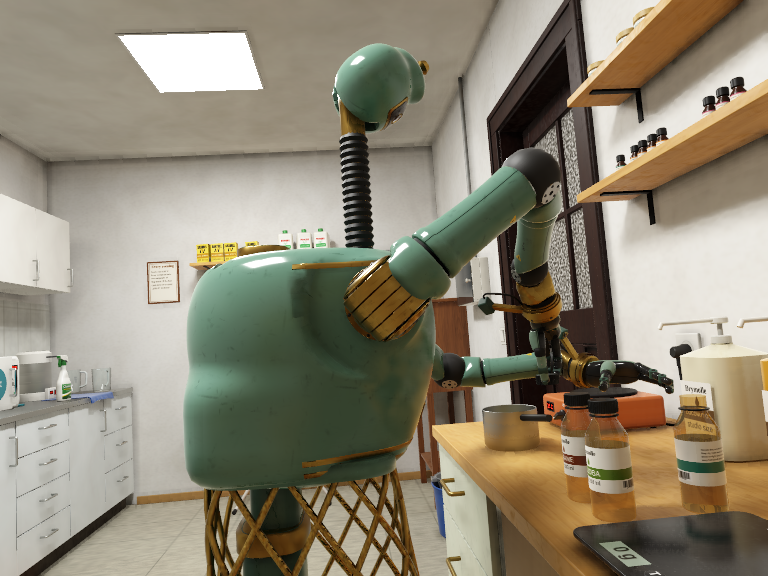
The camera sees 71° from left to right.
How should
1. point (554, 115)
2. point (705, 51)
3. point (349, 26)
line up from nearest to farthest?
point (705, 51)
point (554, 115)
point (349, 26)

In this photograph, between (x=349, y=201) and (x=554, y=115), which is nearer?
(x=349, y=201)

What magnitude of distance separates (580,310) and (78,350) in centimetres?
361.4

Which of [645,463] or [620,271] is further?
[620,271]

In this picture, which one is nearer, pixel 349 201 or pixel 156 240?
pixel 349 201

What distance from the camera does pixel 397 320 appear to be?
583mm

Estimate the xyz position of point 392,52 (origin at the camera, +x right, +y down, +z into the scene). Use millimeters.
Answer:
(12, -337, 773)

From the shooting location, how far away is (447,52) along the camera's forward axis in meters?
2.921

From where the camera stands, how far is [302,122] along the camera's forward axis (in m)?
3.724

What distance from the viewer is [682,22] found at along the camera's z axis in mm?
1102

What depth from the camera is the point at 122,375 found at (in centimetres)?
402.8

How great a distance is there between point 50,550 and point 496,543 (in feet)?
9.211

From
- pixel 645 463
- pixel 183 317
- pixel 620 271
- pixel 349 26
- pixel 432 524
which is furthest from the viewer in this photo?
pixel 183 317

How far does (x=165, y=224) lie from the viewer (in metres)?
4.153

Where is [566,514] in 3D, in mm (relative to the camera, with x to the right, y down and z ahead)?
(245, 304, 727)

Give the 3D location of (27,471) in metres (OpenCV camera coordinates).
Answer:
(-1.748, 0.900, 2.652)

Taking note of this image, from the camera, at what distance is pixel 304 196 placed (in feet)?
13.955

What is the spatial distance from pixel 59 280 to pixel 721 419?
3875 mm

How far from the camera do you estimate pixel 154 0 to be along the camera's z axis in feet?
7.607

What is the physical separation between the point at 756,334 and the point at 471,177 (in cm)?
225.2

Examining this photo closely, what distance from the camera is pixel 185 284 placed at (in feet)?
13.527

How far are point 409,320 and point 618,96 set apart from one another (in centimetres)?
118.3

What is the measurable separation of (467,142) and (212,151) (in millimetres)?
2052
